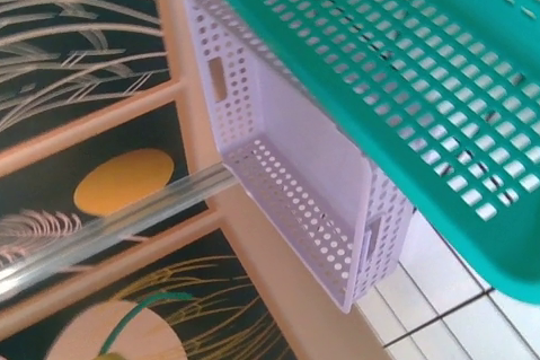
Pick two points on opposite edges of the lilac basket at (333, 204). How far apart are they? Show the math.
True size ≈ 37.0 cm
Edges: (190, 27), (388, 272)
Size in pixels = √((388 − 190)² + (272 − 27)²) = 315 px
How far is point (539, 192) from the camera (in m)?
0.223
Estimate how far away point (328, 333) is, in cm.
76.1
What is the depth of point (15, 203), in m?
0.660
